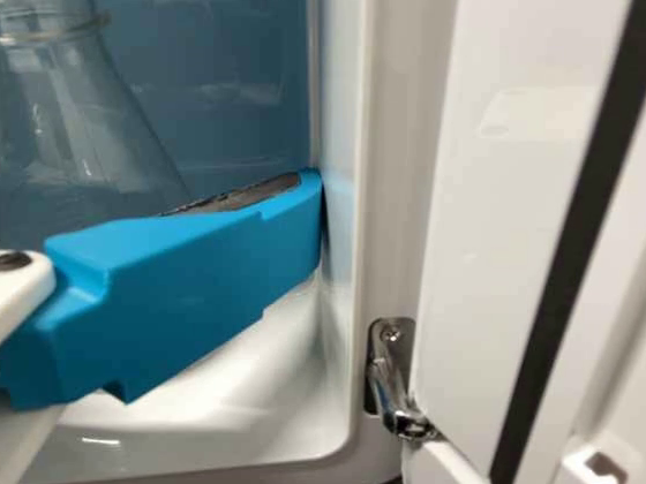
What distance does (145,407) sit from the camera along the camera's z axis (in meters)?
0.164

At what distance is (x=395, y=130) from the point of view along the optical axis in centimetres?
9.6

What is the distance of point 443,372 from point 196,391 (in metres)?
0.095

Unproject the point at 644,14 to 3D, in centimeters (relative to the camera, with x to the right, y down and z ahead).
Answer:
(3.6, -2.6, 5.8)

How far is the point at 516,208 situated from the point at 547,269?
1.1 cm

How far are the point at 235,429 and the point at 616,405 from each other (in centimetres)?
11.1

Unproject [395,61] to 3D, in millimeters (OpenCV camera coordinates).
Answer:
(13, -32, 90)

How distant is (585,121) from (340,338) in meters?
0.090

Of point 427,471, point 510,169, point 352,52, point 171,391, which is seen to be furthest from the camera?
point 171,391

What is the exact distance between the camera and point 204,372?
0.582ft

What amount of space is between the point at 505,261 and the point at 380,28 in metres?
0.045

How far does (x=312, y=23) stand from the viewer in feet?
0.495

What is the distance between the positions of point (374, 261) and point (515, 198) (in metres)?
0.040

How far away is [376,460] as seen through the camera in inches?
5.99

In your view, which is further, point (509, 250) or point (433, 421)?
point (433, 421)

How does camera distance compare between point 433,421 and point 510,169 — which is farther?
point 433,421

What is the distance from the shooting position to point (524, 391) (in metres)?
0.088

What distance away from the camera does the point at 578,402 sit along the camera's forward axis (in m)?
0.079

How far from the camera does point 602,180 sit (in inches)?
2.64

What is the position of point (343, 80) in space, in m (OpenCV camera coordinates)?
(0.004, -0.036, 0.112)

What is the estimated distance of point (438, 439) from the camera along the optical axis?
0.391 ft

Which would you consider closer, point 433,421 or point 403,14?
point 403,14

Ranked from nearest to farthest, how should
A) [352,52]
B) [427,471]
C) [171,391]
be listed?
[352,52] < [427,471] < [171,391]
